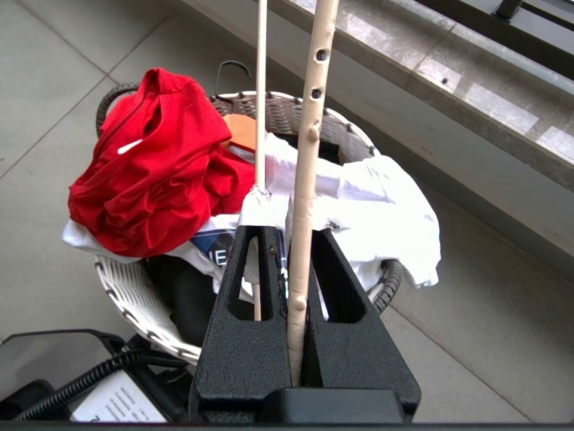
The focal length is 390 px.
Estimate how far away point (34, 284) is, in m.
0.871
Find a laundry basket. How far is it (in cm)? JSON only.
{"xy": [145, 312], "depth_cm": 49.0}
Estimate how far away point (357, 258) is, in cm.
39.1
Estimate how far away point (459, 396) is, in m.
0.655
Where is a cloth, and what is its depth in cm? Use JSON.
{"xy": [164, 180], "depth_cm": 40.2}
